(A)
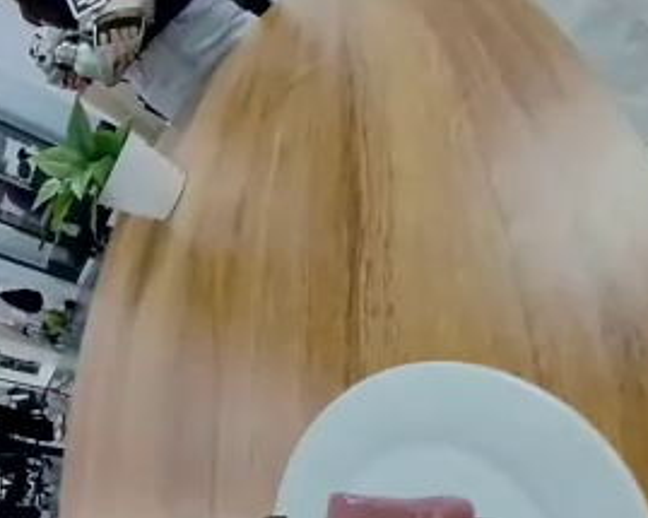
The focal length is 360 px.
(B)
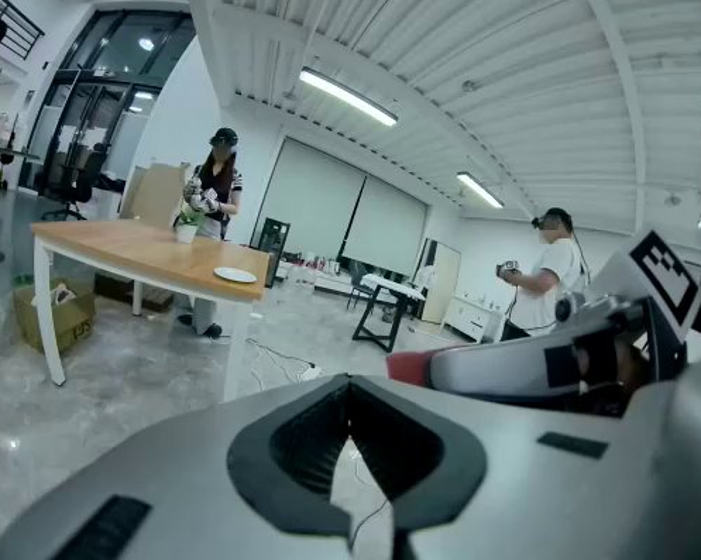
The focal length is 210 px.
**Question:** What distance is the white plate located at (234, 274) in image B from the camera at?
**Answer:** I'd estimate 29 inches.

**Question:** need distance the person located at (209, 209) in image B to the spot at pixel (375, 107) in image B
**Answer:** Approximately 80 inches.

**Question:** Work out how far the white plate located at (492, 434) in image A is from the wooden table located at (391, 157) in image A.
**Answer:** Roughly 6 inches in a straight line.

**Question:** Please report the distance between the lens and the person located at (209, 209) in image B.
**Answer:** 51 inches.

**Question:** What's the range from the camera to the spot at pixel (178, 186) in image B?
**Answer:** About 112 inches.

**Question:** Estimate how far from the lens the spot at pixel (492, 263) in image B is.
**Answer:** Close to 157 inches.

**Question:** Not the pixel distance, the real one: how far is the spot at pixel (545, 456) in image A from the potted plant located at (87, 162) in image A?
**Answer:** About 22 inches, straight-line.

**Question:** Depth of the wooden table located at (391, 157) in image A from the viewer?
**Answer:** I'd estimate 8 inches.

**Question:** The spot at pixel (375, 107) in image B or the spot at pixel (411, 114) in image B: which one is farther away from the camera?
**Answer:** My answer is the spot at pixel (411, 114) in image B.

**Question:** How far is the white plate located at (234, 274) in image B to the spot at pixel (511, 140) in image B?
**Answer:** Just about 129 inches.

